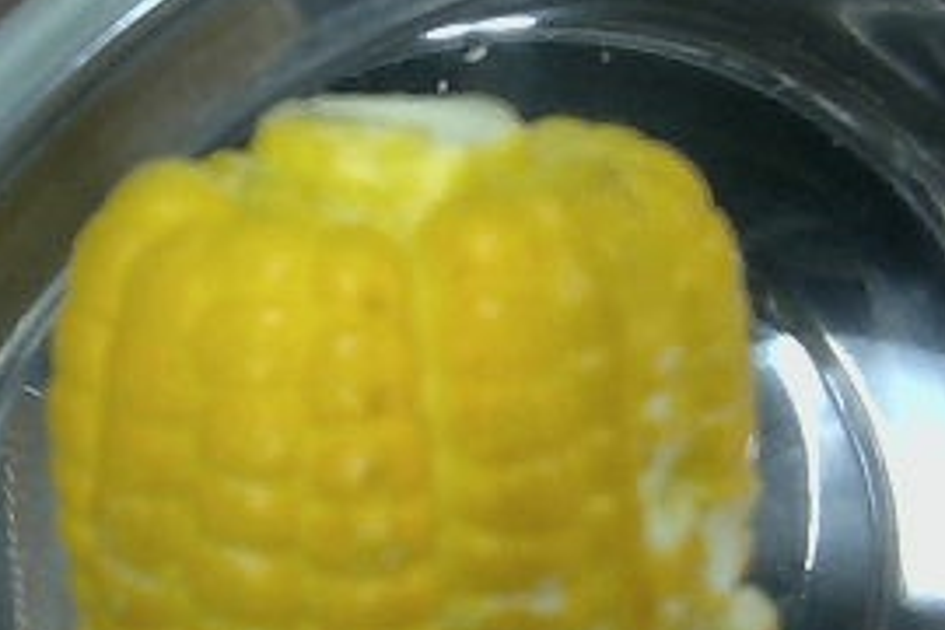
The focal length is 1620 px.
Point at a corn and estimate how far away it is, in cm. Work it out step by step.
Position in the image: (404, 365)
Edge pixels: (81, 616), (747, 561)
Apparent size = √((747 − 81)² + (616 − 561)²) = 668 px
Actual size ≈ 5.3 cm
Depth = focal length × actual size ÷ apparent size = 1620 × 5.3 ÷ 668 = 12.9 cm
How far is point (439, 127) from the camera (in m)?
0.129
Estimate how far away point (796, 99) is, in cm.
23.4
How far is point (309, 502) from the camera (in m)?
0.117
